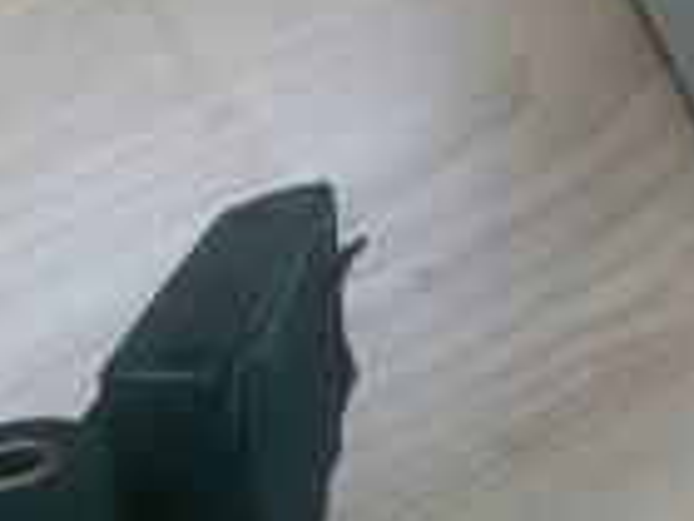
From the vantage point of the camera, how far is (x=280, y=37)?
0.274 metres

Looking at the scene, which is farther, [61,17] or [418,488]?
[61,17]

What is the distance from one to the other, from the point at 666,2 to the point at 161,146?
12.3cm

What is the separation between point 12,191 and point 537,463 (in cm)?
13.4

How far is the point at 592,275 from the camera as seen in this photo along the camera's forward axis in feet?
0.803

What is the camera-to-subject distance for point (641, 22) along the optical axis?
270 mm

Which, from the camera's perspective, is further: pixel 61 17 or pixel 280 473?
pixel 61 17

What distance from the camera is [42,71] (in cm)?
27.2

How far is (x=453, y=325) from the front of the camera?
0.242 m

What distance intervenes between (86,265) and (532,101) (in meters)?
0.111

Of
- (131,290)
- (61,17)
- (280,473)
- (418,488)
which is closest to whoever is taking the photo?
(280,473)

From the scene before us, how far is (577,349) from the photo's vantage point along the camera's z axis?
238 millimetres

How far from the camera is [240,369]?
8.4 cm

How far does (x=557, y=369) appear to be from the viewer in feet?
0.776

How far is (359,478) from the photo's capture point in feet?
0.756

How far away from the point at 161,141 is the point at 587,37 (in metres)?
0.107

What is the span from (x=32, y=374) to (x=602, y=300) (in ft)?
0.411

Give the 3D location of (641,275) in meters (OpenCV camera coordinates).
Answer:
(0.069, 0.003, 0.244)

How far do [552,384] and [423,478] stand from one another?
3.5 centimetres

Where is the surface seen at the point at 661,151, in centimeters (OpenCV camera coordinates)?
(7.7, -2.7, 25.6)

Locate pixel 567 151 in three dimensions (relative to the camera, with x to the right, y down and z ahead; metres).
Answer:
(0.054, -0.026, 0.257)

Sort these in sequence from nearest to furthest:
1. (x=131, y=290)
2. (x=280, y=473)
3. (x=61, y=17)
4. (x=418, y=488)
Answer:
(x=280, y=473), (x=418, y=488), (x=131, y=290), (x=61, y=17)
